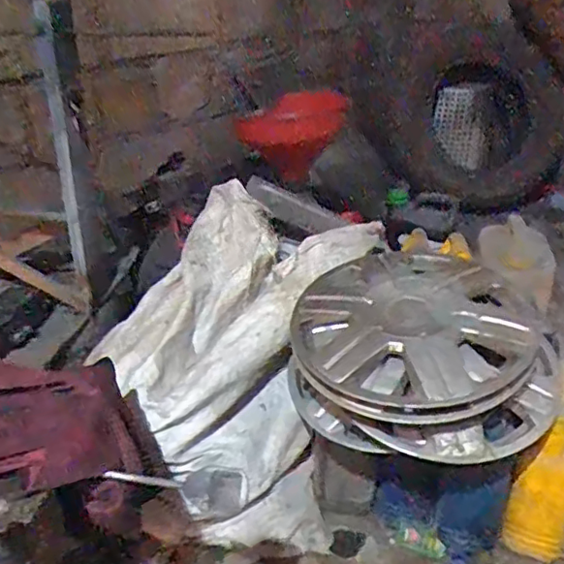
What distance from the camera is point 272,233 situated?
1.02 metres

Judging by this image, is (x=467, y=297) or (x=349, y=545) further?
(x=349, y=545)

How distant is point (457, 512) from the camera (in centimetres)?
96.9

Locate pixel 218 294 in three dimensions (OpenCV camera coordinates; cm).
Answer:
(-10.5, 2.0, 98.1)

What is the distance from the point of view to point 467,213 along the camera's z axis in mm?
1579

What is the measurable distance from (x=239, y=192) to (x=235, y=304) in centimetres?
20.9

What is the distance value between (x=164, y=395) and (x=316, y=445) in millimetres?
296

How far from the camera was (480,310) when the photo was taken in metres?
0.84

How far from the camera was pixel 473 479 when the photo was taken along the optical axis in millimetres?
973

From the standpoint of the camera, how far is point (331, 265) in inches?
39.53

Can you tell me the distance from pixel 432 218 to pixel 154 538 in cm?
99.7

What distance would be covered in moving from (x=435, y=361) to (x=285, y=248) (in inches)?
13.79

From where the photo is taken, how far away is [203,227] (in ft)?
3.41

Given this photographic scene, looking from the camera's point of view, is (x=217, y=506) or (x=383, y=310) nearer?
(x=217, y=506)

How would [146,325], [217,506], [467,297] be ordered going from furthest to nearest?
[146,325] → [467,297] → [217,506]

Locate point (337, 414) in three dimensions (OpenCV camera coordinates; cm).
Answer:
(8.4, 19.9, 88.8)

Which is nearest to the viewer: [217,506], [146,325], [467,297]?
[217,506]

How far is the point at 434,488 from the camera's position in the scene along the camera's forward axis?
986 mm

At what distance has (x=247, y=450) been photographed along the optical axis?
0.93 meters

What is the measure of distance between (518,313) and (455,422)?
218 mm

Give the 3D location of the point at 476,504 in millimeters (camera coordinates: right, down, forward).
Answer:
(317, 363, 964)

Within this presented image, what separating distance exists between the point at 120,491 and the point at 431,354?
0.43m

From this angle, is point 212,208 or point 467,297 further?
point 212,208
